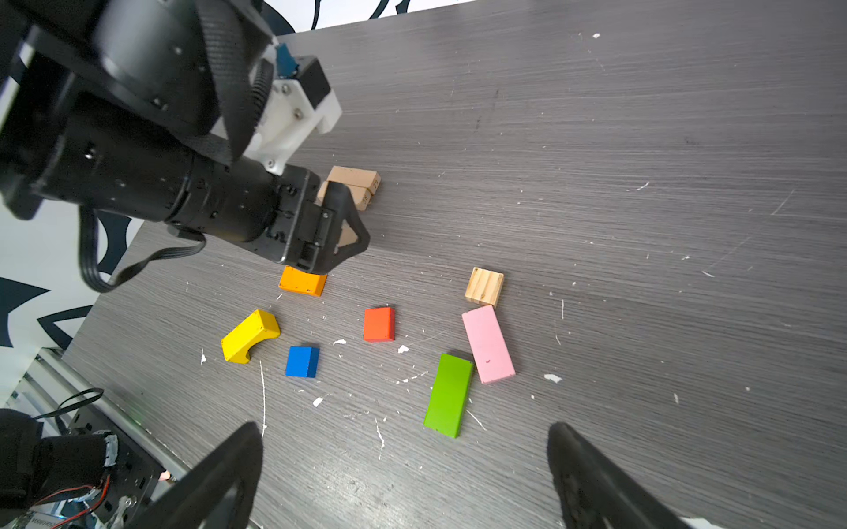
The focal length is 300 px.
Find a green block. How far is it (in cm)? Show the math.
Position in the image: (448, 395)
Edge pixels: (432, 391), (466, 400)
Span in the image = sqrt((466 - 432)^2 + (400 - 391)^2) = 35 px
Physical span: about 3.0 cm
Depth = focal length * physical span / span in the image = 300 * 3.0 / 35 = 25.7 cm
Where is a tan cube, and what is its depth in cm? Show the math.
Position in the image: (484, 285)
Edge pixels: (479, 303), (489, 270)
Span in the image = sqrt((489 - 479)^2 + (303 - 270)^2) = 34 px
Physical span: about 3.1 cm
Depth = focal length * physical span / span in the image = 300 * 3.1 / 34 = 27.4 cm
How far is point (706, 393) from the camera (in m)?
0.211
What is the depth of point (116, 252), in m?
0.586
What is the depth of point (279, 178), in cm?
21.1
